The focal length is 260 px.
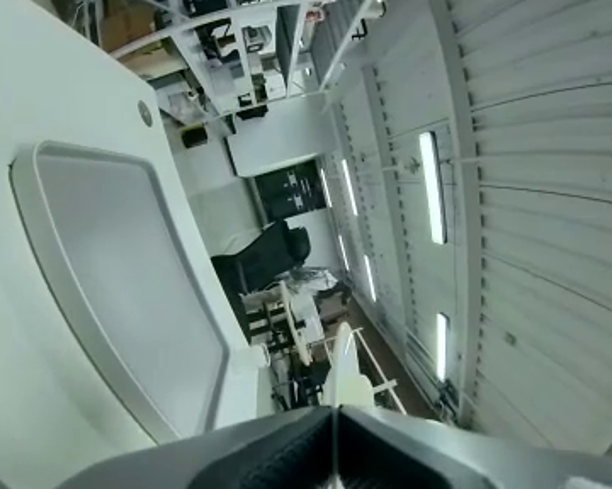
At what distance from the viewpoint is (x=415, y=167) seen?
236.3cm

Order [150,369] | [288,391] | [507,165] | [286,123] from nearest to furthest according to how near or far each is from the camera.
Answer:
[150,369], [507,165], [288,391], [286,123]

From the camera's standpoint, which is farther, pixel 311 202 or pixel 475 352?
pixel 311 202

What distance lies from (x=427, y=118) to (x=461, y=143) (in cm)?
72.9

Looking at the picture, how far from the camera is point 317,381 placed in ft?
10.321

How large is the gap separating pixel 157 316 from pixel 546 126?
2.041m

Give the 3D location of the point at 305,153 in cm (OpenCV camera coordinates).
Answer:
(-2.5, -137.4, 385.5)

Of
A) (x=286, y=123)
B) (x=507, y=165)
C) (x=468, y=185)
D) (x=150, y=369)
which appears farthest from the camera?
(x=286, y=123)

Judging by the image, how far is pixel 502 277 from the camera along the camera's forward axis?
6.092 ft

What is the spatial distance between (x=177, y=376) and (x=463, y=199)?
2.275 metres

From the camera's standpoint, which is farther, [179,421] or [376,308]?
[376,308]

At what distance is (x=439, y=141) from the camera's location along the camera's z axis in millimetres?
2292

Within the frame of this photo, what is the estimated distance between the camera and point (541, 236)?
1.392 metres

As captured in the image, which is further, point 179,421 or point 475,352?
point 475,352

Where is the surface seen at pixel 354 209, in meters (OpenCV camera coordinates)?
(0.708, -0.526, 3.777)

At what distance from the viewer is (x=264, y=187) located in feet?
12.196

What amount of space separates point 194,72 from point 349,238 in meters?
2.864

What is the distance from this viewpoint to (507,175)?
159.2 cm

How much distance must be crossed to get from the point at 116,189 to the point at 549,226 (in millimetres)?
2112

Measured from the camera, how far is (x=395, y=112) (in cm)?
296.2

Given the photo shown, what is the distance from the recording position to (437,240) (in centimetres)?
220.5

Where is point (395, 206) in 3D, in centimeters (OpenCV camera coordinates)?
(118.9, -53.7, 335.2)

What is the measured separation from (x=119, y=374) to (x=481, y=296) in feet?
9.049
